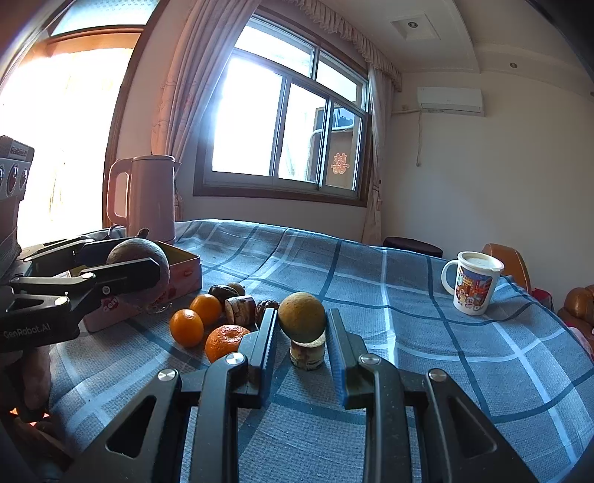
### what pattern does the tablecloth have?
It has a plaid pattern with lighter and darker stripes.

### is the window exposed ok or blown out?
Mostly blown out

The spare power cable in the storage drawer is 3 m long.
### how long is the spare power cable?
The spare power cable is 3 m long.

### what is distance of the small tan-green round fruit at (302, 316) to the camera
Answer in a sentence.
The z-distance from the camera to the small tan-green round fruit at (302, 316) is 0.4 ft.

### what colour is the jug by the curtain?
Pink

